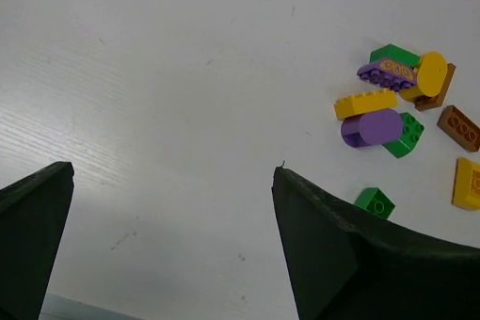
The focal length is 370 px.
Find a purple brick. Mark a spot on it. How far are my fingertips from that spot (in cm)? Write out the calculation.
Where the fingertips would meet: at (170, 173), depth: about 14.9 cm
Purple brick: at (375, 128), depth: about 41.7 cm
Forward = object depth - fingertip depth = 41.7 - 14.9 = 26.8 cm
Right of the fingertips: about 22.1 cm
Down from the fingertips: about -2.1 cm
Total distance = sqrt(forward^2 + right^2 + down^2) = sqrt(26.8^2 + 22.1^2 + (-2.1)^2) = 34.8 cm
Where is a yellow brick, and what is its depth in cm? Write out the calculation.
Location: (356, 104)
Edges: (335, 109), (395, 95)
Size in pixels = sqrt((395 - 335)^2 + (109 - 95)^2) = 62 px
Real size: about 7.1 cm
Depth = focal length * real size / size in pixels = 370 * 7.1 / 62 = 42.4 cm
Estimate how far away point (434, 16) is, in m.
0.509
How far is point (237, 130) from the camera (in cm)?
40.4
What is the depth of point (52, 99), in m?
0.357
